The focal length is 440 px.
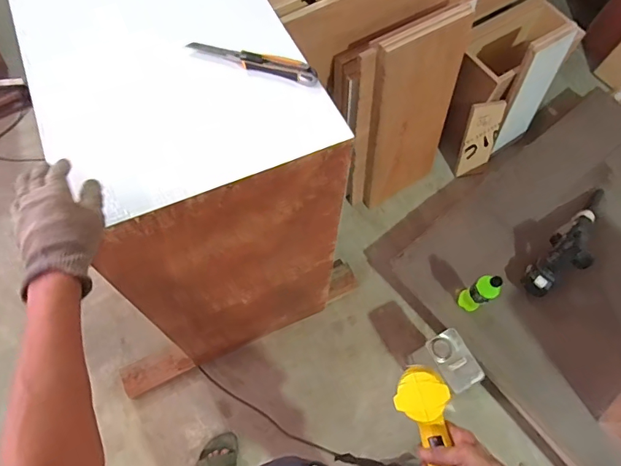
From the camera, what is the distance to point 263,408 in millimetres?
1310

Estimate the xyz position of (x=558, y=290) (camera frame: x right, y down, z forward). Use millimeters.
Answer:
(757, 177, 1333)

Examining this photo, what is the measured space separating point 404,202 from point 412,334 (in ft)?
1.644

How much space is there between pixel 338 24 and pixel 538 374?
117.8 centimetres

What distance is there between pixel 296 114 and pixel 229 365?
979mm

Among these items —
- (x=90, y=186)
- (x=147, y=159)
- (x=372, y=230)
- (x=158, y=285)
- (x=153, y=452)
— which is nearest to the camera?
(x=90, y=186)

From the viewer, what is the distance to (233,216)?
70.3 cm

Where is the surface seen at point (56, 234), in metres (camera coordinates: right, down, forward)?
(-0.271, 0.002, 0.465)

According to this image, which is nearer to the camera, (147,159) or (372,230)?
(147,159)

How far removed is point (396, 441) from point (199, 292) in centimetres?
78.7

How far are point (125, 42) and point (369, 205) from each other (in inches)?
41.88

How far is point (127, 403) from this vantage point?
1305 millimetres

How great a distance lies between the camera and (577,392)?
4.067 ft

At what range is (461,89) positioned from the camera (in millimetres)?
1440

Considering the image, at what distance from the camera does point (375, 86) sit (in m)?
1.168

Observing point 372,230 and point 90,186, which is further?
point 372,230

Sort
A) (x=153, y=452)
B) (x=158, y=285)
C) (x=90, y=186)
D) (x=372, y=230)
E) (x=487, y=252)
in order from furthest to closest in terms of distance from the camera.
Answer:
1. (x=372, y=230)
2. (x=487, y=252)
3. (x=153, y=452)
4. (x=158, y=285)
5. (x=90, y=186)

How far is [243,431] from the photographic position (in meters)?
1.300

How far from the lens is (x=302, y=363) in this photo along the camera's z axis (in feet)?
4.465

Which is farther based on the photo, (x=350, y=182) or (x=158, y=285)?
(x=350, y=182)

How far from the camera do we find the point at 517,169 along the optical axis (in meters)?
1.723

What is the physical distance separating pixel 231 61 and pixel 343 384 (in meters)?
1.022

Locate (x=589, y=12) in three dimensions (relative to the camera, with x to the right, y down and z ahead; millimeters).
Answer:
(1221, -966, 1909)
